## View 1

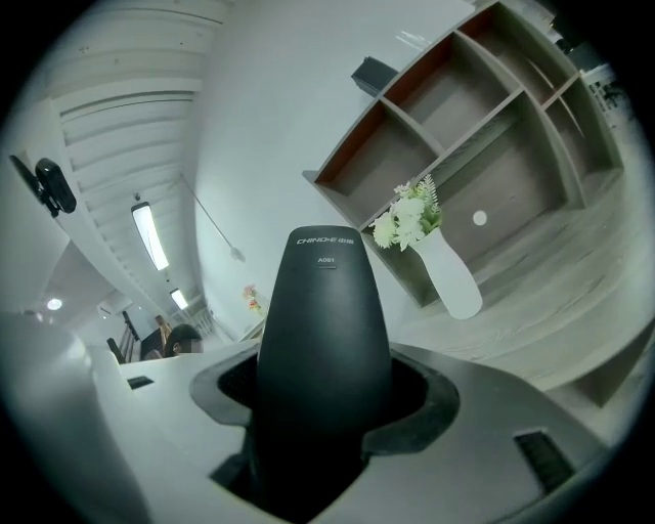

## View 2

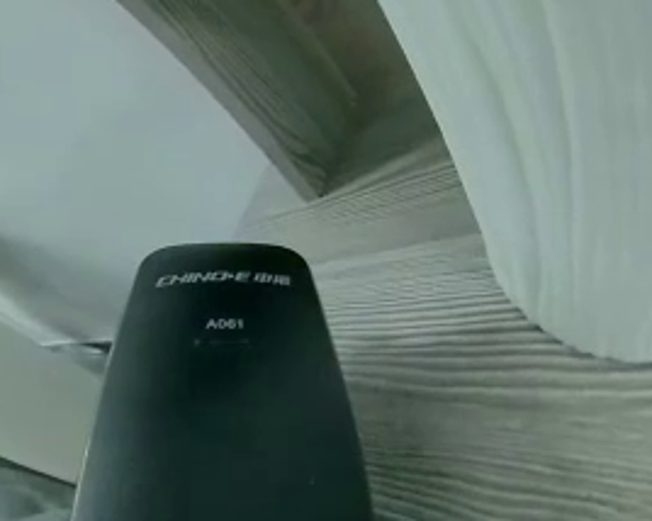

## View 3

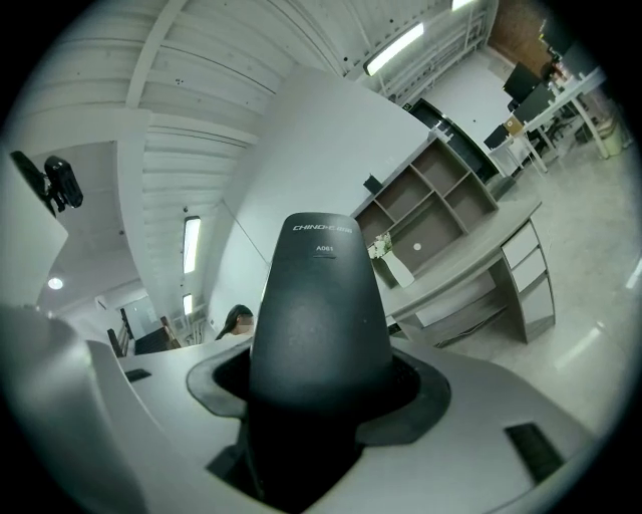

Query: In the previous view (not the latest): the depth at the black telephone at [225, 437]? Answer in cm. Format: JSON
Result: {"answer_cm": 7.0}
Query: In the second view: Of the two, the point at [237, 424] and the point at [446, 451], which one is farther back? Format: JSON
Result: {"answer": "point at [446, 451]"}
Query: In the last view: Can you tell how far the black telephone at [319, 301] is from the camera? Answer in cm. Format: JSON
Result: {"answer_cm": 8.3}
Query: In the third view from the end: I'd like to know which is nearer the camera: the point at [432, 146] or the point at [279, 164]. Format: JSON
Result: {"answer": "point at [432, 146]"}
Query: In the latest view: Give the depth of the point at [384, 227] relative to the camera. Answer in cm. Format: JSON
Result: {"answer_cm": 101.1}
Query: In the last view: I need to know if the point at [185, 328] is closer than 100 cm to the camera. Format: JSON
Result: {"answer": false}
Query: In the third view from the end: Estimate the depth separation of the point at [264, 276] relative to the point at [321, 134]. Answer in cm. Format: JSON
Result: {"answer_cm": 65.0}
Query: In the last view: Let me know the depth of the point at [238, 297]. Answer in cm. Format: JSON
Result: {"answer_cm": 229.7}
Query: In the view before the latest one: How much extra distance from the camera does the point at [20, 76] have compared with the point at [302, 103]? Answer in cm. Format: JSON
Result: {"answer_cm": 9.6}
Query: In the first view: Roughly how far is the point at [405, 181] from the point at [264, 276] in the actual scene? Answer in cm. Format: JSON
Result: {"answer_cm": 107.0}
